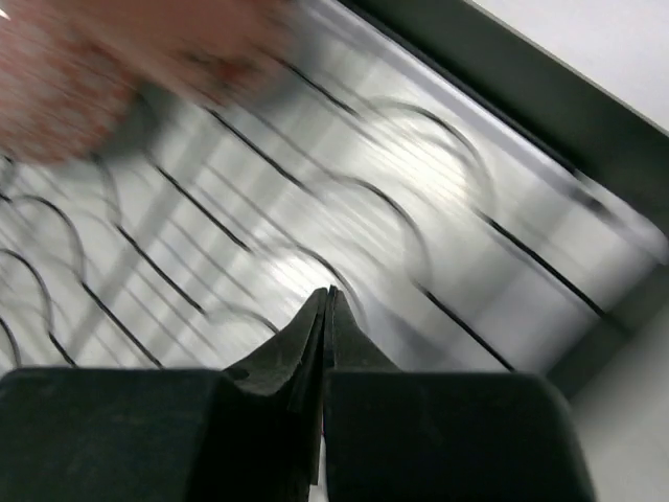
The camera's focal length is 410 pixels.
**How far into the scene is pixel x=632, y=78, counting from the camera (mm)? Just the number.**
151

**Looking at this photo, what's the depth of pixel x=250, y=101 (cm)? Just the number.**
19.2

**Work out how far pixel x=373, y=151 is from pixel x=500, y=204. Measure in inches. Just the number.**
2.2

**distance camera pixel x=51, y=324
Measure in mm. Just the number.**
232

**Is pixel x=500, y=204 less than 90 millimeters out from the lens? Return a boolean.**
False

